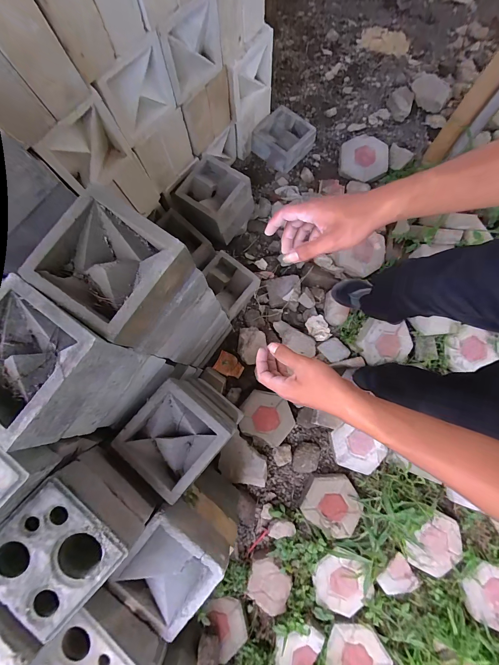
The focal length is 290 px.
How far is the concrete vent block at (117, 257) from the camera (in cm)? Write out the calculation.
Edges: (54, 224), (166, 307)
Actual size ≈ 24.8 cm
Apparent size = √((166 − 54)² + (307 − 224)²) = 139 px
Distance = focal length × actual size ÷ apparent size = 290 × 24.8 ÷ 139 = 51.7 cm
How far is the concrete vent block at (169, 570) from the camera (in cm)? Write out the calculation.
Edges: (208, 522), (133, 612)
Actual size ≈ 27.2 cm
Apparent size = √((208 − 133)² + (612 − 522)²) = 117 px
Distance = focal length × actual size ÷ apparent size = 290 × 27.2 ÷ 117 = 67.4 cm
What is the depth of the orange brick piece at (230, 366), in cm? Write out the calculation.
Edges: (217, 359), (242, 373)
Actual size ≈ 11.5 cm
Apparent size = √((242 − 217)² + (373 − 359)²) = 29 px
Distance = focal length × actual size ÷ apparent size = 290 × 11.5 ÷ 29 = 115.0 cm
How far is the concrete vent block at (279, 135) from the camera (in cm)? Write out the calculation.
Edges: (305, 120), (267, 165)
Actual size ≈ 25.9 cm
Apparent size = √((305 − 267)² + (165 − 120)²) = 59 px
Distance = focal length × actual size ÷ apparent size = 290 × 25.9 ÷ 59 = 127.3 cm
